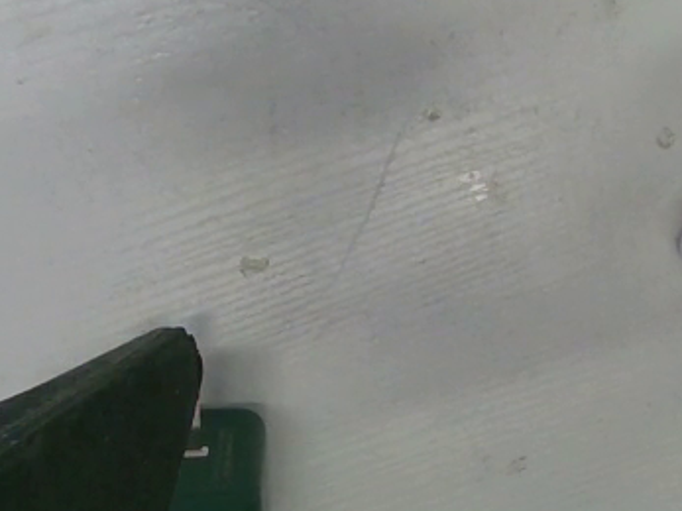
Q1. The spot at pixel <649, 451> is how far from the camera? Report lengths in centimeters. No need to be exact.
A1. Maybe 30 cm.

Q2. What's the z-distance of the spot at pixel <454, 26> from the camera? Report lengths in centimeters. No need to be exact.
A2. Its depth is about 25 cm.

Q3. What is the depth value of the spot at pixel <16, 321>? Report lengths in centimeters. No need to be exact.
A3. Roughly 27 cm.

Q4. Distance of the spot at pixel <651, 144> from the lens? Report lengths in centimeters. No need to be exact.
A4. 26 cm from the camera.

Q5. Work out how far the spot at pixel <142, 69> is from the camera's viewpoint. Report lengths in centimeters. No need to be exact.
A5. 25 cm, roughly.

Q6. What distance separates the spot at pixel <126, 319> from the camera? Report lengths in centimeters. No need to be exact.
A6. About 27 cm from the camera.

